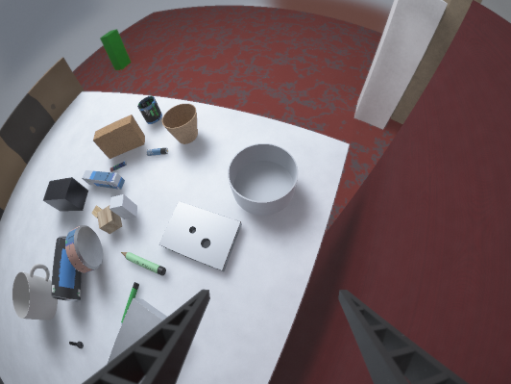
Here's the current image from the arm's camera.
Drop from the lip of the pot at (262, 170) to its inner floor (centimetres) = 5cm
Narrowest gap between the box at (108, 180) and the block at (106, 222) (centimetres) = 5cm
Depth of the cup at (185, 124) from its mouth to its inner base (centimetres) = 6cm
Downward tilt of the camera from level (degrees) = 62 deg
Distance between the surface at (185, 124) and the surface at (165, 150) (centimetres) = 8cm
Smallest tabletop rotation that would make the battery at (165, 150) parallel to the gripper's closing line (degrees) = 1 deg
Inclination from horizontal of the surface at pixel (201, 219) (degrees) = 0 deg
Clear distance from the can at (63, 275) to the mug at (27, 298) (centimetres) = 4cm
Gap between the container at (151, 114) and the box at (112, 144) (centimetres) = 4cm
